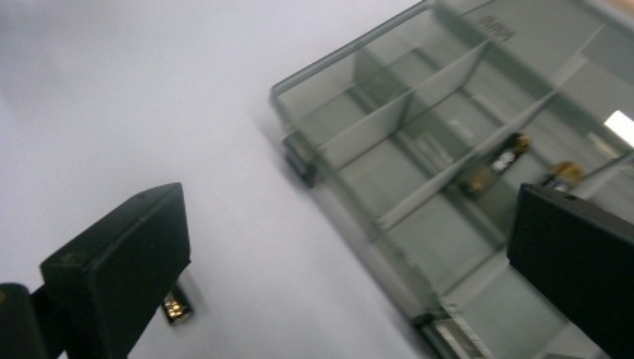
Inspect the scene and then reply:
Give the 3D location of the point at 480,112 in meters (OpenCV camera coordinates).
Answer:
(0.112, -0.045, 0.221)

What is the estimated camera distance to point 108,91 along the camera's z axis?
9.59 inches

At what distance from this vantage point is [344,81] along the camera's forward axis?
0.737ft

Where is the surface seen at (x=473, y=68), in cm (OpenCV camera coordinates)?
(10.2, -7.2, 21.1)

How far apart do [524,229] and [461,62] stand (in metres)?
0.138

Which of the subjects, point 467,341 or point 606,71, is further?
point 606,71

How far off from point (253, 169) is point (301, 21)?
136 millimetres

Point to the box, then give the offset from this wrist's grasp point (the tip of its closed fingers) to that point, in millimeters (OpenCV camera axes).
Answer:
(317, 102), offset (-8, -59, 112)

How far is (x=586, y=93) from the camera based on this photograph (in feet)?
0.720

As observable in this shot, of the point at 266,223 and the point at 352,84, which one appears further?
the point at 352,84

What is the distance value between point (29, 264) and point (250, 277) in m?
0.135

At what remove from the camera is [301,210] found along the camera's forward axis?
0.201 m

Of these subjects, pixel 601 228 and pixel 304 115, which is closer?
pixel 601 228

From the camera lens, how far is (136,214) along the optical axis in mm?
70

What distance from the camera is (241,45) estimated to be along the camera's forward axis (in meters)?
0.257

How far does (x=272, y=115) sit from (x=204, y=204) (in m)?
0.076

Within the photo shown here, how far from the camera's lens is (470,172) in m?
0.177

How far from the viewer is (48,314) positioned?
0.176ft
